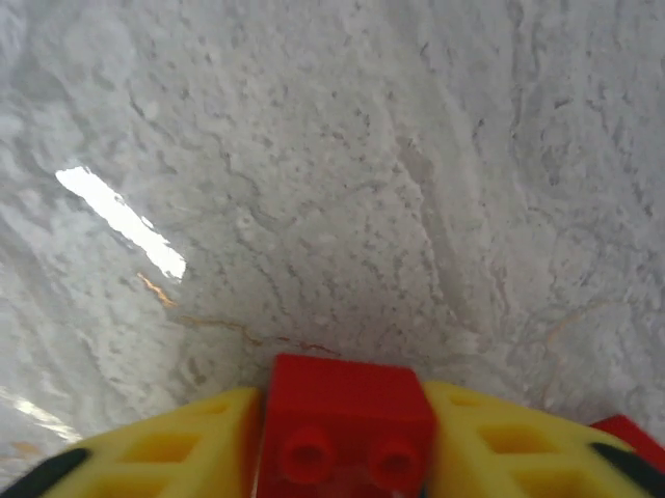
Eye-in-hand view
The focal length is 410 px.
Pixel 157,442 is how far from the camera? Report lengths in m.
0.070 m from the camera.
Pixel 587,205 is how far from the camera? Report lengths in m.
0.088 m from the camera.
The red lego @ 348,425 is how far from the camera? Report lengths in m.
0.071 m from the camera.
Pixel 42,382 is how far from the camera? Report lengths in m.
0.088 m from the camera.
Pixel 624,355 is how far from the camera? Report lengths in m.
0.098 m from the camera.
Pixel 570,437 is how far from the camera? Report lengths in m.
0.064 m from the camera.
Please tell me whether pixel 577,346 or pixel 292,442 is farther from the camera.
Pixel 577,346 sits farther back.
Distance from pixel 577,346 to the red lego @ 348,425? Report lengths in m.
approx 0.061 m
